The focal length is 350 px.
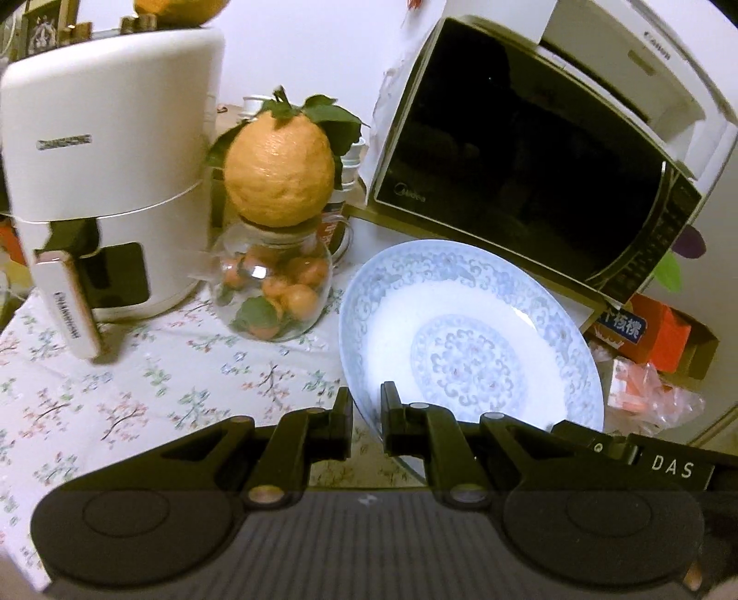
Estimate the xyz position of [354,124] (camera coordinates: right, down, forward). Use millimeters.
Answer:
(-10, -159, 257)

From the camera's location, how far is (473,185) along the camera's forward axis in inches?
14.15

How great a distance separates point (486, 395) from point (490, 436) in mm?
109

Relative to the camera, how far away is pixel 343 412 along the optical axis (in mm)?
110

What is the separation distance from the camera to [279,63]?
0.50 m

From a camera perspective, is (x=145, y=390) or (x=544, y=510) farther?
(x=145, y=390)

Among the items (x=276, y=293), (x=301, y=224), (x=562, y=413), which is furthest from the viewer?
(x=276, y=293)

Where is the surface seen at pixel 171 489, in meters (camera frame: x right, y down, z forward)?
(-0.040, 0.036, 0.055)

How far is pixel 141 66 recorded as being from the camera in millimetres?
150

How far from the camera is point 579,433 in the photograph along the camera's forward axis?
16.1cm

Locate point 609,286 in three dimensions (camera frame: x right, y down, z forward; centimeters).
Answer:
(37.2, -4.1, 42.6)

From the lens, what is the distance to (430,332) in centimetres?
20.2

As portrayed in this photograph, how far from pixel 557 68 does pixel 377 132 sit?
0.24 meters

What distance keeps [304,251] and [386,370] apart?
0.19 m

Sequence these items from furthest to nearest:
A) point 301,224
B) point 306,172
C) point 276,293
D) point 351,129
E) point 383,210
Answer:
point 383,210 > point 276,293 > point 301,224 > point 351,129 > point 306,172

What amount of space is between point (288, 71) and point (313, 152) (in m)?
0.44

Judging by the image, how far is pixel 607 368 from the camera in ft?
1.74

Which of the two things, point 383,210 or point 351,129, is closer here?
point 351,129

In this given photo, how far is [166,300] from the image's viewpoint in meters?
0.31

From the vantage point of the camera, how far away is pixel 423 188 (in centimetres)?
37.2

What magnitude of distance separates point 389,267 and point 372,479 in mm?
194

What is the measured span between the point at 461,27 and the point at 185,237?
1.114ft

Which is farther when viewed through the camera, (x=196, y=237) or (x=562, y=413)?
(x=196, y=237)
